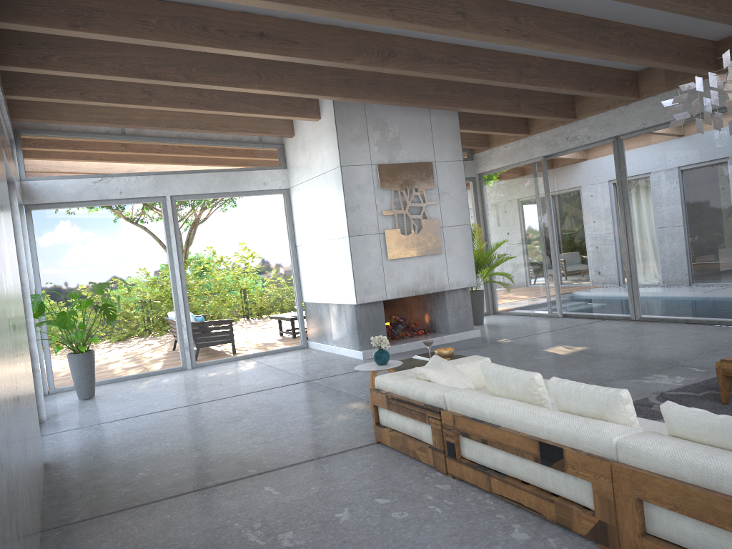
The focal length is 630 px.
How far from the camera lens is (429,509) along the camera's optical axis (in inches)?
138

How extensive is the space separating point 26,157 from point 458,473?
7872 millimetres

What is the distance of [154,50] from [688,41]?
20.2 ft

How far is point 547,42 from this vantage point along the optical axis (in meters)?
6.48

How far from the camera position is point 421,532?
10.6ft

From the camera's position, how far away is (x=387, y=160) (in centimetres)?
899

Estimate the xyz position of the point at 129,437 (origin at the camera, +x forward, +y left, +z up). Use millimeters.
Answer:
(5889, 2195, -1517)

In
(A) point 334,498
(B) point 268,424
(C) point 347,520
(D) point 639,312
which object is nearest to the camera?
(C) point 347,520

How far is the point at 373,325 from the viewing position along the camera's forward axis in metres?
8.99

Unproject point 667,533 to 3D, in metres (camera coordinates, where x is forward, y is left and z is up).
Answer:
(2.55, -1.21, -1.04)

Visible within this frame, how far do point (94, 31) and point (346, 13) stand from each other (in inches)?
89.3

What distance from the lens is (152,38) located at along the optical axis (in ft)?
19.3

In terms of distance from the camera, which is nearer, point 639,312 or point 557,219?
point 639,312

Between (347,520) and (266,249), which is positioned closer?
(347,520)

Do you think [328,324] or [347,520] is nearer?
[347,520]

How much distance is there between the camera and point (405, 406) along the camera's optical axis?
14.3 ft

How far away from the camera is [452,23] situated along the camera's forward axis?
597 centimetres

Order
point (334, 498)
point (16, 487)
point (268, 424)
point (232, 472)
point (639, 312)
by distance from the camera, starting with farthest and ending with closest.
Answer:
point (639, 312) > point (268, 424) > point (232, 472) > point (334, 498) > point (16, 487)

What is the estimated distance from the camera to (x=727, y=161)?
790cm

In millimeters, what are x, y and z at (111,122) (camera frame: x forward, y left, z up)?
(8866, 3564, 2125)

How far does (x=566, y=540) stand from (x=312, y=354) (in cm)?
701

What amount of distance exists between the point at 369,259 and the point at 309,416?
3356mm

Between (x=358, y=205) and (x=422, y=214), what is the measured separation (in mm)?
1018
